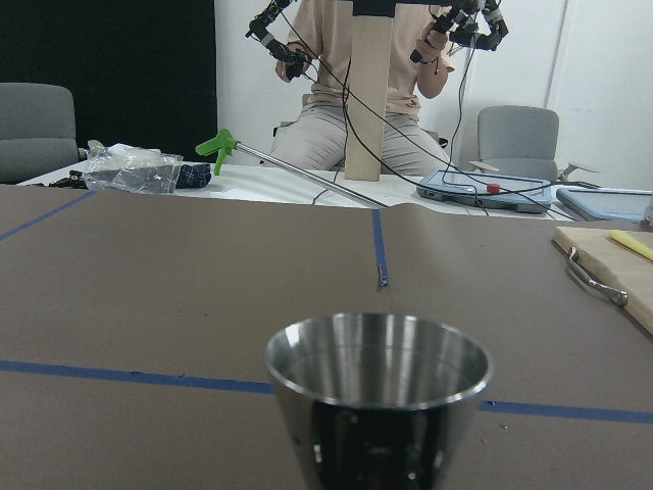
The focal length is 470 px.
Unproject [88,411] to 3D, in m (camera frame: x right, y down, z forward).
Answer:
(-0.136, 0.093, 0.269)

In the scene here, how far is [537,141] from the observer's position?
237.3 centimetres

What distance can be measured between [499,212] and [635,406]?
0.786 metres

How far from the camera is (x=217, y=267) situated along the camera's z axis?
1.499 ft

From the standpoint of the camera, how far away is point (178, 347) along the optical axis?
33.1cm

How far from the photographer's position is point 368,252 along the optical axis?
1.676ft

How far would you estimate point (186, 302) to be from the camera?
0.392 meters

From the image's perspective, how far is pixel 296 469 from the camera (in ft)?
0.783

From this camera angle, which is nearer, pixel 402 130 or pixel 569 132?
pixel 402 130

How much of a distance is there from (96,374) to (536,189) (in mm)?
1050

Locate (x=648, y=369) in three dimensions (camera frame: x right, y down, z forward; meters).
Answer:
(0.226, 0.085, 0.332)

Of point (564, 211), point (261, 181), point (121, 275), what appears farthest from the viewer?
point (261, 181)

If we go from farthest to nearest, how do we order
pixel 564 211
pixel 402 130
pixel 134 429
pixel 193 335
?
pixel 402 130, pixel 564 211, pixel 193 335, pixel 134 429

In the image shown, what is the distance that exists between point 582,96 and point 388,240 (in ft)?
7.760

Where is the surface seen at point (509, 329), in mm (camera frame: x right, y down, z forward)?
(145, 65, 376)

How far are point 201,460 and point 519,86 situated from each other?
257.7 cm

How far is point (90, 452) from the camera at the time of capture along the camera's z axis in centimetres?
24.2

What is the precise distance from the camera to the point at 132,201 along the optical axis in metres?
0.643

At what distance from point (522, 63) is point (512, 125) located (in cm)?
32.6

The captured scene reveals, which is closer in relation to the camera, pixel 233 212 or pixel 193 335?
pixel 193 335

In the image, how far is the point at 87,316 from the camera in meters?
0.363

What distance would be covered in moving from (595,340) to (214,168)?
3.403 feet

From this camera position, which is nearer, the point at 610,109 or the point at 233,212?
the point at 233,212
